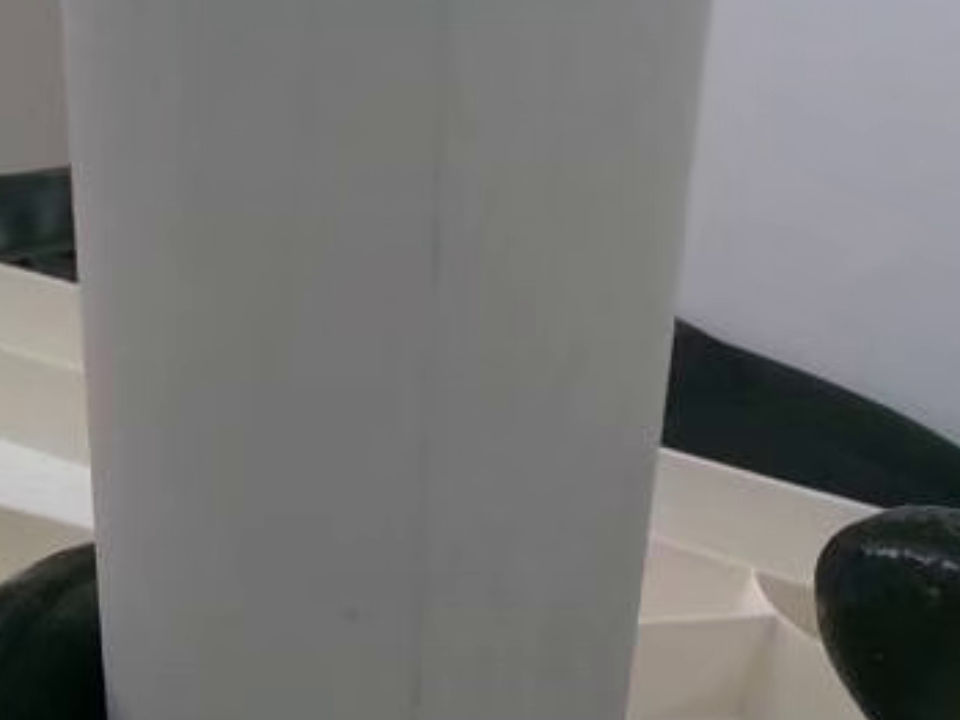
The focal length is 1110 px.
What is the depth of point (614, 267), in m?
0.06
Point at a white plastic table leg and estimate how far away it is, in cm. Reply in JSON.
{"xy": [386, 45], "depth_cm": 5.4}
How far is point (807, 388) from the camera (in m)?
0.45
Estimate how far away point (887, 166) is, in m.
0.42
